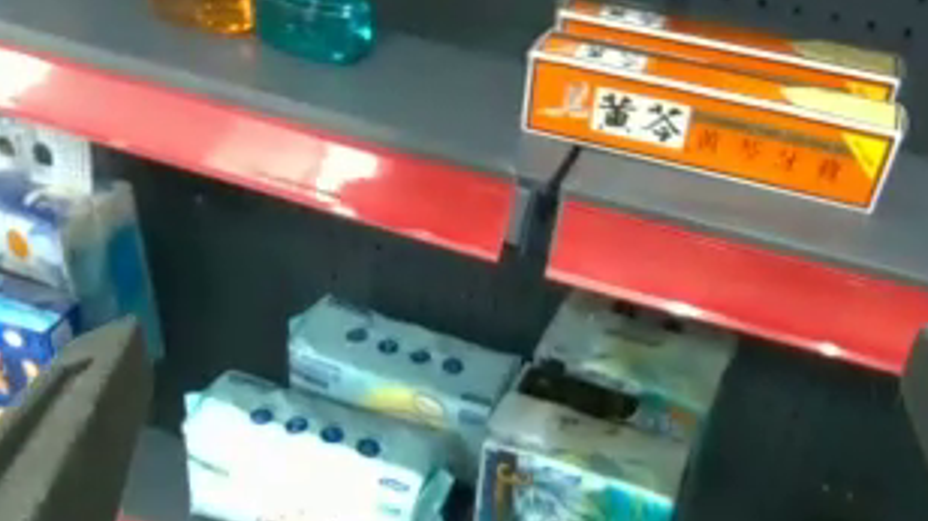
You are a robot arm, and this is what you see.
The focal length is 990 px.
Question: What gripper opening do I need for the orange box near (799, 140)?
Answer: 5.0 centimeters

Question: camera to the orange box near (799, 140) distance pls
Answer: 48.5 centimeters

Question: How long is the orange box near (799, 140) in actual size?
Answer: 18.3 centimeters

